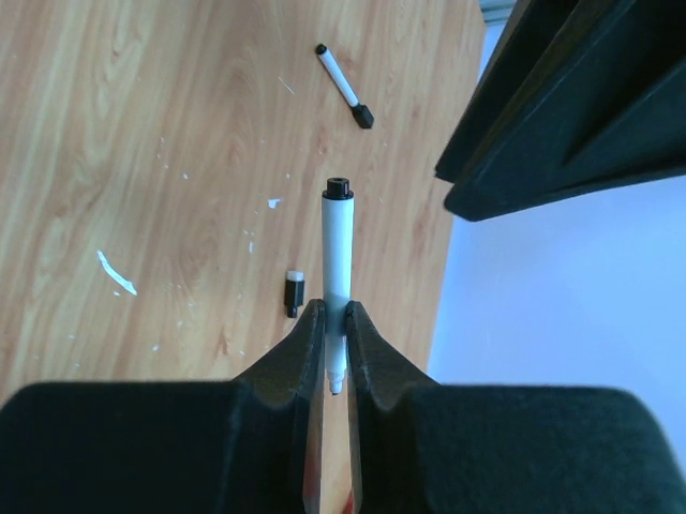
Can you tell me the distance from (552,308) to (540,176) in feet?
2.076

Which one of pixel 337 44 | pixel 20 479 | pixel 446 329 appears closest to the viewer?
pixel 20 479

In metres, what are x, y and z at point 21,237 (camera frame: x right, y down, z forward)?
(-0.147, -0.008, 0.191)

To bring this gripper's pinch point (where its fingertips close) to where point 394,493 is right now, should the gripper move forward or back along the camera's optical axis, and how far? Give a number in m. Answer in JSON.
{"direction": "back", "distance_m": 0.105}

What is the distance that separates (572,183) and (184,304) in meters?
0.234

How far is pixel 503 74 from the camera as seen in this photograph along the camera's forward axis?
5.81 inches

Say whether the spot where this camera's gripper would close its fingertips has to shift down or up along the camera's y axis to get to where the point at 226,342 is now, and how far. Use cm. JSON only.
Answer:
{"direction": "down", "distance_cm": 4.6}

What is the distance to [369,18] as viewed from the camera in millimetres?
426

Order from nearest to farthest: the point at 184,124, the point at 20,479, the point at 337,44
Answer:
the point at 20,479 → the point at 184,124 → the point at 337,44

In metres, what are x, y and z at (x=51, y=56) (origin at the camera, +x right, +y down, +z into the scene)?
(-0.134, -0.092, 0.192)

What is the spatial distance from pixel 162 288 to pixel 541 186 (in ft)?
0.724

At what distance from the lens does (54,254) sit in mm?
203

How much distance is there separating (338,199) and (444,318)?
671 mm

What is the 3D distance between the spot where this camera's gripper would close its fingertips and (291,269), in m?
0.220

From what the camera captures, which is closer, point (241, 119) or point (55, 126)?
point (55, 126)

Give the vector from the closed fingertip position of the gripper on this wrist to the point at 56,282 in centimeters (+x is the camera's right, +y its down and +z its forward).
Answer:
(-13.5, -0.6, 5.6)

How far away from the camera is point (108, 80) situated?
215 millimetres

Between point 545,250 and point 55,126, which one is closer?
point 55,126

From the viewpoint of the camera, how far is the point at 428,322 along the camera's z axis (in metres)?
0.700

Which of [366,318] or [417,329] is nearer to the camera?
[366,318]

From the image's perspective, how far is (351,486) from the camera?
0.518 m

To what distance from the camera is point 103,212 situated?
0.221 meters

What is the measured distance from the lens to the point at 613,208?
0.658 meters

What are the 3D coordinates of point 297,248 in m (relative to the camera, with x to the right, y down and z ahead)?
(-0.038, -0.005, 0.370)

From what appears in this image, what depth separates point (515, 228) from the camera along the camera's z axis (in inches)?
28.62

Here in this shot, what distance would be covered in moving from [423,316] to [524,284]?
0.184 m

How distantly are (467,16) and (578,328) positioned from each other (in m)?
0.540
